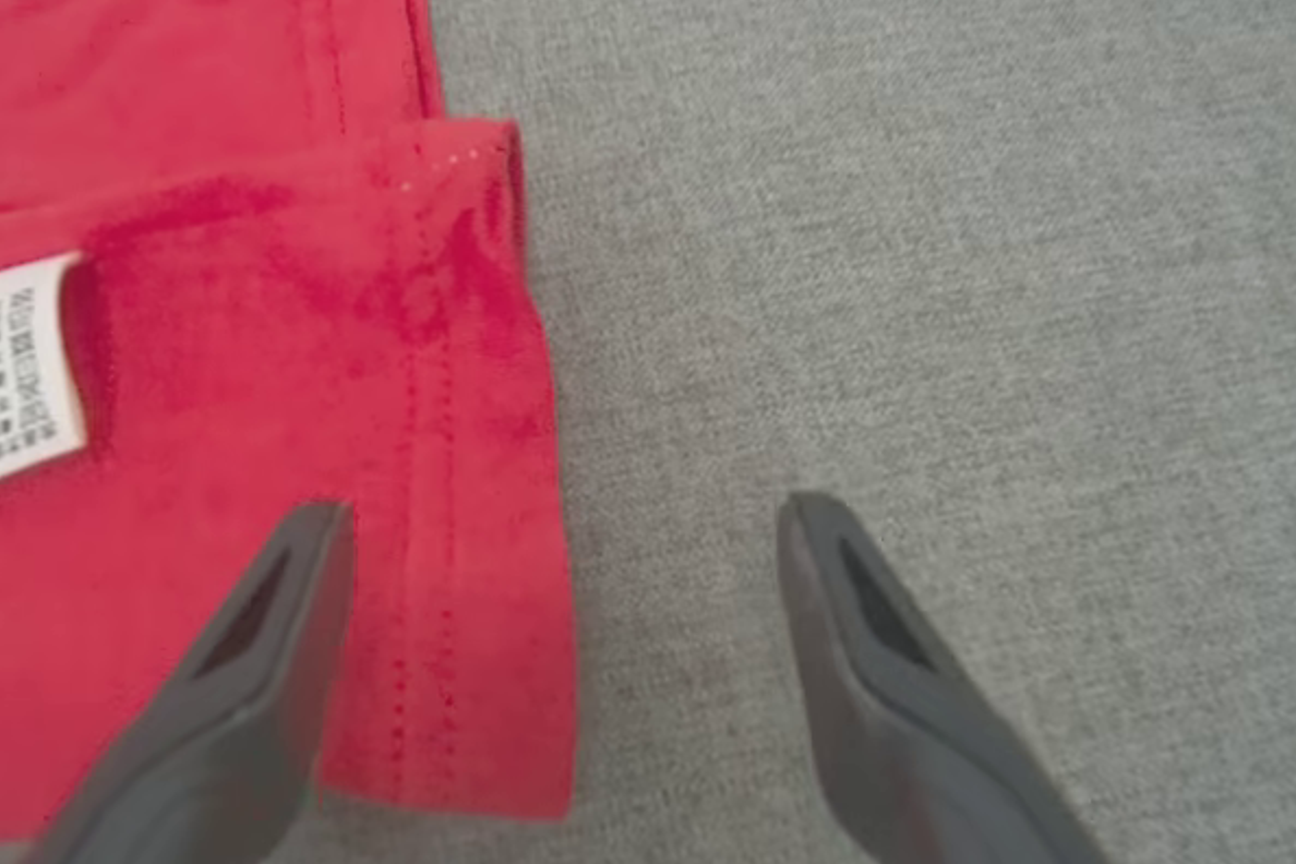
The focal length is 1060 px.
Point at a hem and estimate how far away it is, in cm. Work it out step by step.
Position in the image: (428, 356)
Edge pixels: (443, 810), (505, 125)
Span in pixels = sqrt((505 - 443)**2 + (810 - 125)**2) = 688 px
Real span ~ 9.1 cm
Distance = focal length * real span / span in pixels = 1060 * 9.1 / 688 = 14.0 cm
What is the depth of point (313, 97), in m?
0.16
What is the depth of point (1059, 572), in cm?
12.5
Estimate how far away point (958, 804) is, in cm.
7.3
